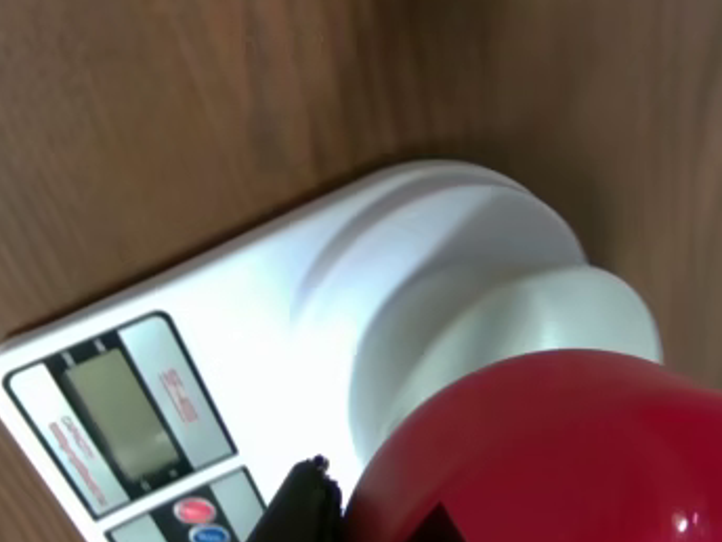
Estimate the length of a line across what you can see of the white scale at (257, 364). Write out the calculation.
True span: about 21.2 cm
Opposite edges: (61, 504), (559, 221)
Span in the image = sqrt((559 - 61)^2 + (504 - 221)^2) = 573 px
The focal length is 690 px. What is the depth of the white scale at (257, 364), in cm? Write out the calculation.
Distance from the camera = focal length * true span / span in the image = 690 * 21.2 / 573 = 25.5 cm
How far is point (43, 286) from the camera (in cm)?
22.5
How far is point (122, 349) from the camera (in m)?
0.22
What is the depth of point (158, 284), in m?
0.22
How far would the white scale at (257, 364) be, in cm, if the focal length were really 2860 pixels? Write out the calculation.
Distance from the camera = focal length * true span / span in the image = 2860 * 21.2 / 573 = 105.8 cm
